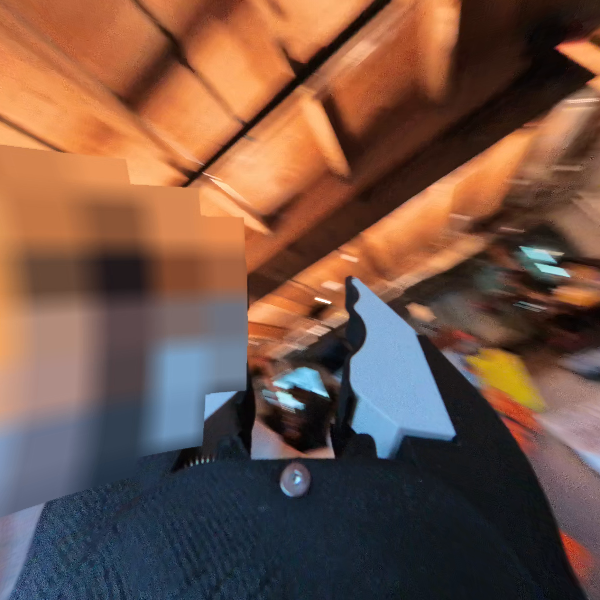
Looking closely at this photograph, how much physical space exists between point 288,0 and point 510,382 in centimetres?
279.8

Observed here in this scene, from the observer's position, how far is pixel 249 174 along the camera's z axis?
9.857ft

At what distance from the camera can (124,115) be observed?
6.746 ft

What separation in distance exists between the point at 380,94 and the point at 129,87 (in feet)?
7.786

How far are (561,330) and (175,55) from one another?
5.492 m

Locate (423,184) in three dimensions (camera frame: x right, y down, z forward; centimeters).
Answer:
(161.8, -152.3, 336.7)

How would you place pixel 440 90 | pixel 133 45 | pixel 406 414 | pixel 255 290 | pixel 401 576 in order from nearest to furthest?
pixel 401 576 → pixel 406 414 → pixel 133 45 → pixel 440 90 → pixel 255 290

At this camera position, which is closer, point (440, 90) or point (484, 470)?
point (484, 470)

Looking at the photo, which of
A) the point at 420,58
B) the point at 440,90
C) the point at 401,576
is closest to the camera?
the point at 401,576

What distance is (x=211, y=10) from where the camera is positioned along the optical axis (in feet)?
5.906

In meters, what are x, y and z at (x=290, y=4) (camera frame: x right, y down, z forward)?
(-0.069, -2.208, 1.918)

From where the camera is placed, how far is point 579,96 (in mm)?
3013

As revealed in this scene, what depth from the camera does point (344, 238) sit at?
421.2 centimetres

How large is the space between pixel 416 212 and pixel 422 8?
2882mm

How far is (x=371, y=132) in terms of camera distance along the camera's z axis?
310.3 centimetres

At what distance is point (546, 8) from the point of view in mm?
2591

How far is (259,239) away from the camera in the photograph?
12.288ft

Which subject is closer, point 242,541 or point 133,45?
point 242,541

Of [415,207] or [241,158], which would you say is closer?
[241,158]

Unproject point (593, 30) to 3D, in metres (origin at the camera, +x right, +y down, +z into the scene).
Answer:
(2.774, -2.559, 2.423)

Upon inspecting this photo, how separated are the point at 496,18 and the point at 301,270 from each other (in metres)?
3.558

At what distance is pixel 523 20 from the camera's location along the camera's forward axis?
2.691 meters

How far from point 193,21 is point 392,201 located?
2.922 metres
